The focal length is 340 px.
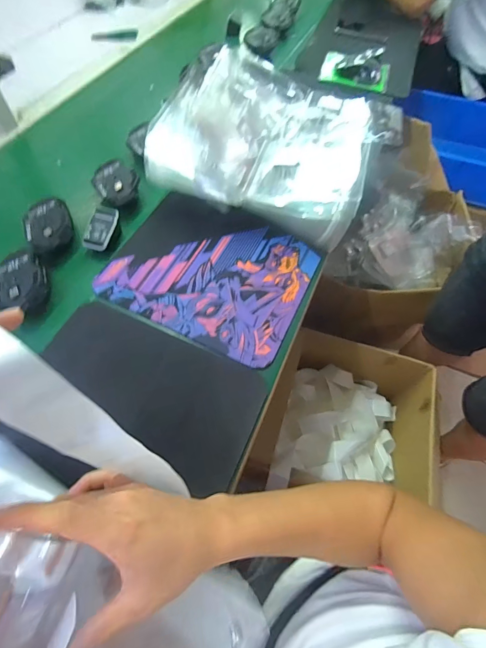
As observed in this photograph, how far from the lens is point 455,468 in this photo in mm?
1062

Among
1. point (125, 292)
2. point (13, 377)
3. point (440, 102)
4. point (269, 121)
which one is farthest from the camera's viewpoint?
point (440, 102)

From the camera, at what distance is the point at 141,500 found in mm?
261

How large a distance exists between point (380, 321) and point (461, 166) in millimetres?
552

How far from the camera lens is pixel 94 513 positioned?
231 millimetres

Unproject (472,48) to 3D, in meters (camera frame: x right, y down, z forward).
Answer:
(0.753, -0.910, 1.115)

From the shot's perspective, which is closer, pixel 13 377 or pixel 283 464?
pixel 13 377

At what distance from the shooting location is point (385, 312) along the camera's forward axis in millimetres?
928

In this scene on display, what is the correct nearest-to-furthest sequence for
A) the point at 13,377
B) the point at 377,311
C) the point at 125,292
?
the point at 13,377 → the point at 125,292 → the point at 377,311

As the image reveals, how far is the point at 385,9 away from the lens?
3.576 feet

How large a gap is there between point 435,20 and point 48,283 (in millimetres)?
1549

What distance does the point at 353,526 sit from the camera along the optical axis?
0.33 m

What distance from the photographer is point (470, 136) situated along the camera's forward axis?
123.6 cm

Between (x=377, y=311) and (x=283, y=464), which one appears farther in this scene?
(x=377, y=311)

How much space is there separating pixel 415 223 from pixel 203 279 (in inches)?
32.32

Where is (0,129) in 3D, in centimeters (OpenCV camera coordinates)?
(-49.7, -40.0, 67.2)

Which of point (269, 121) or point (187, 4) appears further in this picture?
point (187, 4)

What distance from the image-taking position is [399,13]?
1.08 meters

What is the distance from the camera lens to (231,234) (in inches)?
22.23

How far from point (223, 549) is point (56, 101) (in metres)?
0.93

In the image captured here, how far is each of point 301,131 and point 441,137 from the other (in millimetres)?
1016

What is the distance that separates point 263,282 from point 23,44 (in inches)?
41.73

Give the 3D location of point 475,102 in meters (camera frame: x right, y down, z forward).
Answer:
(0.801, -0.767, 1.172)
